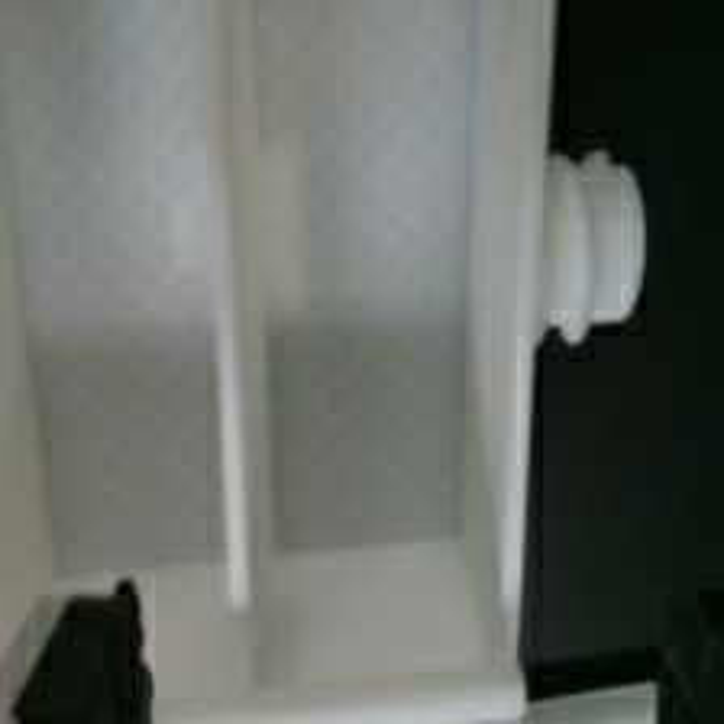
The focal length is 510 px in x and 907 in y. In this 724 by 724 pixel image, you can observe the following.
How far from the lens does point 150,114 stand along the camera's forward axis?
0.444 ft

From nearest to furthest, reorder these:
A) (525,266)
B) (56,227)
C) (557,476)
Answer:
1. (525,266)
2. (56,227)
3. (557,476)

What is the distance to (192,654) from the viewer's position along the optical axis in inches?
5.21

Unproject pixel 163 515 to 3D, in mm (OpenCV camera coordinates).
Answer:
(-62, 27, 156)

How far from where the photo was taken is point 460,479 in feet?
0.52

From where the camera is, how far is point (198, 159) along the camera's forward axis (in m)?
0.14

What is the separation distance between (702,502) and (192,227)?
0.17 meters

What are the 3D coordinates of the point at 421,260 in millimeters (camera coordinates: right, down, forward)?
(16, -16, 147)

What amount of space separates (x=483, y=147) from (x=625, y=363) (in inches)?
2.53

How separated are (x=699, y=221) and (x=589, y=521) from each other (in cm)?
6.1

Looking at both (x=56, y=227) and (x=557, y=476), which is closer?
(x=56, y=227)

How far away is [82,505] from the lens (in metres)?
0.15

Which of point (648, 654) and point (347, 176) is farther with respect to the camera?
point (648, 654)

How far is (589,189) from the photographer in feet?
0.38

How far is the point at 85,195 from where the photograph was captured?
5.42 inches

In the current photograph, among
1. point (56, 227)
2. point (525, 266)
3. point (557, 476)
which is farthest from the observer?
point (557, 476)

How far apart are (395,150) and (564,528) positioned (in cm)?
8.9

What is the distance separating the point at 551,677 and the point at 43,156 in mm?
180

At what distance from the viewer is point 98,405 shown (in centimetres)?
14.9

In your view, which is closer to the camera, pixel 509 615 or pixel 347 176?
pixel 509 615

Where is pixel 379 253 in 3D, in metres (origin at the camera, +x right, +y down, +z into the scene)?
(0.004, -0.017, 0.146)

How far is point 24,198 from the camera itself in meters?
0.14
